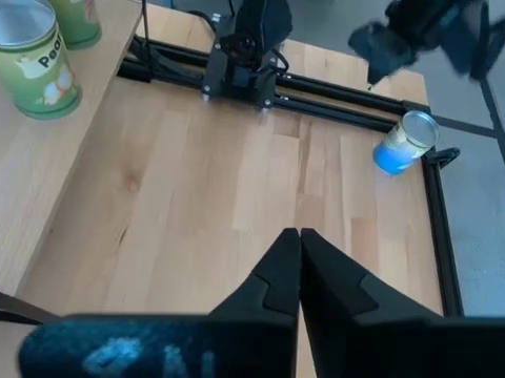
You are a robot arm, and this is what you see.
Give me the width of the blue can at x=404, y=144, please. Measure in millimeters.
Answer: Roughly 63 millimeters
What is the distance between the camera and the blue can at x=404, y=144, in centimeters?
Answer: Roughly 54.4 centimeters
